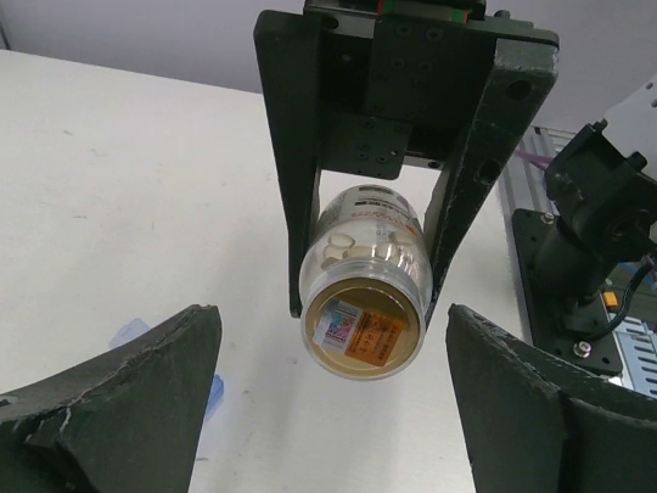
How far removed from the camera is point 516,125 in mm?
166

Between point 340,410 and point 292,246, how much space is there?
18.2cm

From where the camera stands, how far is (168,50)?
0.676 metres

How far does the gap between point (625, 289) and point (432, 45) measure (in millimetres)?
352

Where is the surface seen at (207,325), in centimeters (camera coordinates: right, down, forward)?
(-3.5, 2.3, 13.8)

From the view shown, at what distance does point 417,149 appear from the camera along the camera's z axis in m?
0.222

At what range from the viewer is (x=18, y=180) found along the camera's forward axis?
0.476 metres

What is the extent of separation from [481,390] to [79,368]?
8.8cm

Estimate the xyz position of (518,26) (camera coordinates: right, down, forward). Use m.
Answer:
(0.064, -0.073, 0.159)

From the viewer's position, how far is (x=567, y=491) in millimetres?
70

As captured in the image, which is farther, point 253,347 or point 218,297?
point 218,297

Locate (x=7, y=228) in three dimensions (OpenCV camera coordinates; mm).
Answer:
(-290, -16, 429)

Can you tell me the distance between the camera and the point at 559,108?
660 millimetres

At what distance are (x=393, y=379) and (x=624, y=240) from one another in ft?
0.675

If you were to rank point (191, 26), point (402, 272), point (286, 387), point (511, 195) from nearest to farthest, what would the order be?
point (402, 272) → point (286, 387) → point (511, 195) → point (191, 26)

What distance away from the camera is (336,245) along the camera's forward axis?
0.542 ft

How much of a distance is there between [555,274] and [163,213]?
0.369 m

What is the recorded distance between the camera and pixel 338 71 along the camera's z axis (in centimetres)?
18.9

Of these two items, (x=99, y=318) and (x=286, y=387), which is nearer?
(x=286, y=387)

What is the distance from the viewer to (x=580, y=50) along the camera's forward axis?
606 millimetres

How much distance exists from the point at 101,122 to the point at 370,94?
479 mm

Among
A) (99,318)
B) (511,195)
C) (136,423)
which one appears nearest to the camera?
(136,423)

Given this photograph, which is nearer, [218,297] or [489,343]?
[489,343]
